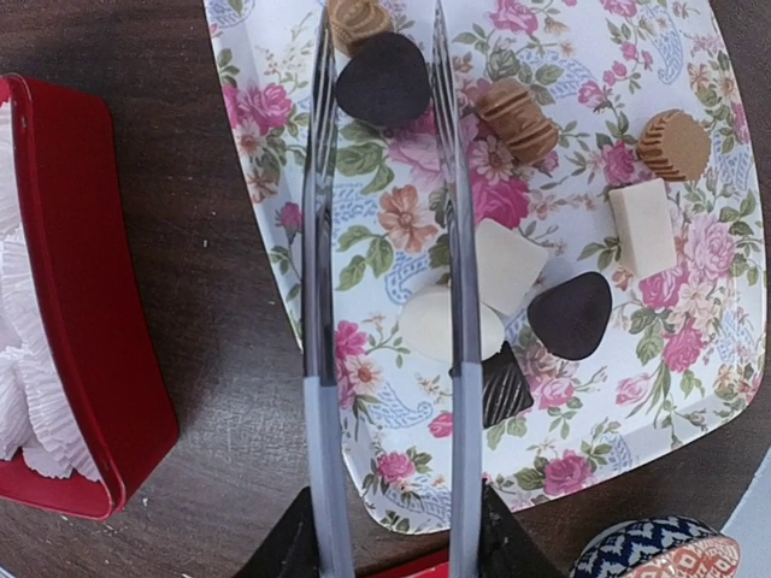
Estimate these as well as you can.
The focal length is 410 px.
(1) If the gripper and the dark heart-shaped chocolate at 569,316 were listed in the camera's left-to-right order, would the dark heart-shaped chocolate at 569,316 come last?
Solution: yes
(2) Treating the image as a 2D array with row 0 at the bottom, is the dark heart-shaped chocolate at 569,316 in a higher-numbered row than the tan chocolate at 676,145?
Solution: no
(3) In a left-right flipped copy of this image, is the dark heart-shaped chocolate at 569,316 to the right or left of the gripper?
Solution: left
